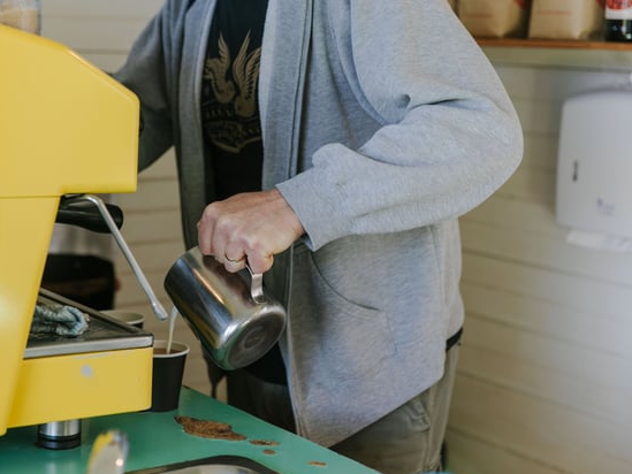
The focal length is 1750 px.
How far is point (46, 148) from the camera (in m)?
2.114
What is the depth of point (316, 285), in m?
2.610
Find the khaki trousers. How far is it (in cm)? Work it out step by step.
Position in the image: (377, 441)
Endpoints: (227, 399), (443, 436)
Apparent size = √((443 − 227)² + (436 − 399)²) = 219 px
Physical size ≈ 34.0 cm
Distance = focal length × physical size / apparent size = 1750 × 34.0 / 219 = 271.7 cm
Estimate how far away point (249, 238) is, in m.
2.290
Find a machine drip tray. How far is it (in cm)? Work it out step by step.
Position in the image: (89, 338)
Endpoints: (30, 333), (152, 335)
Apparent size = √((152 − 30)² + (335 − 333)²) = 122 px
Physical size ≈ 15.7 cm
Distance = focal length × physical size / apparent size = 1750 × 15.7 / 122 = 225.2 cm
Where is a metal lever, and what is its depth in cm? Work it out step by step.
Position in the image: (127, 253)
Endpoints: (86, 193), (166, 319)
Apparent size = √((166 − 86)² + (319 − 193)²) = 149 px
Physical size ≈ 19.2 cm
Distance = focal length × physical size / apparent size = 1750 × 19.2 / 149 = 225.5 cm
